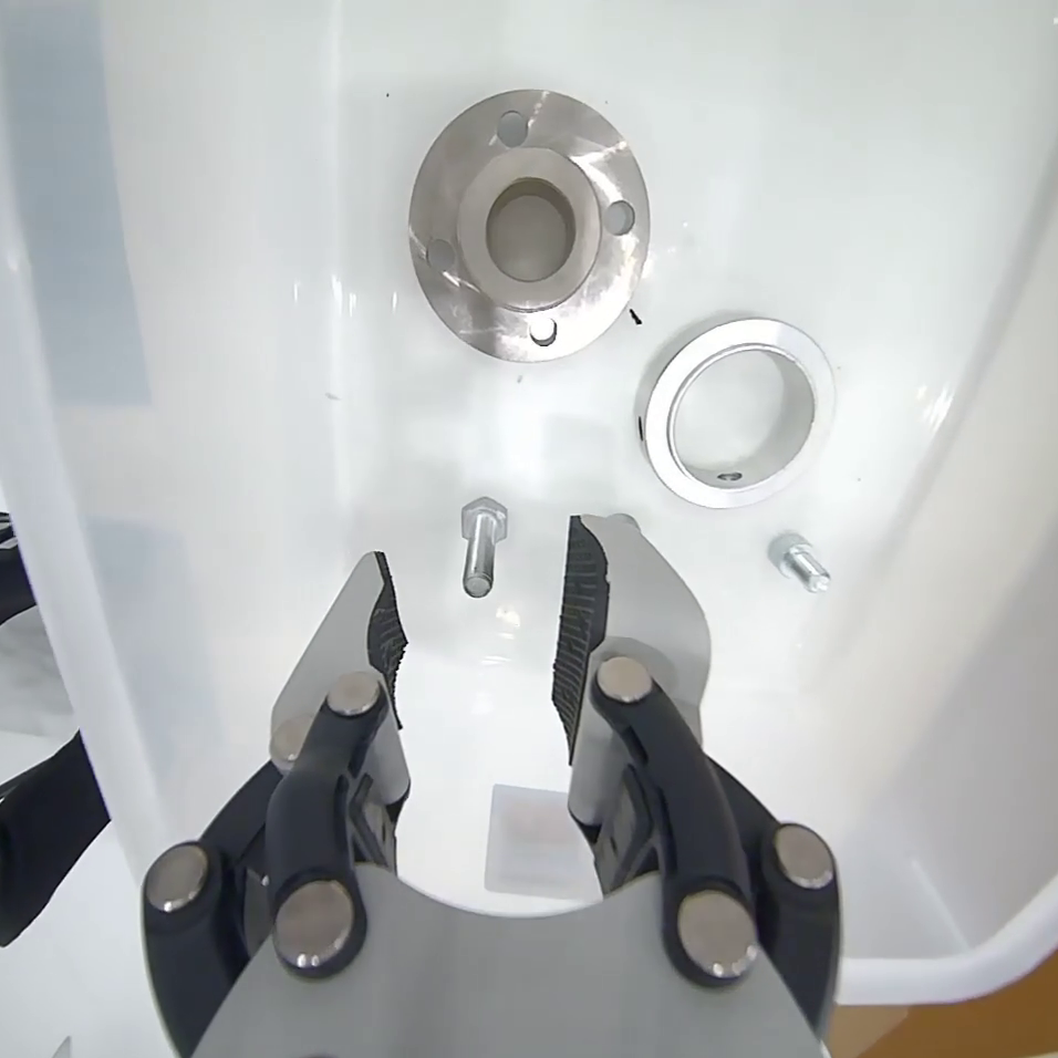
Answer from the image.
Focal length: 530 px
The breadth of the grey metal flange near (530, 226) is about 55 millimeters.
Measured from the camera, the farther of the white tray near (948, 619) and the grey metal flange near (530, 226) is the white tray.
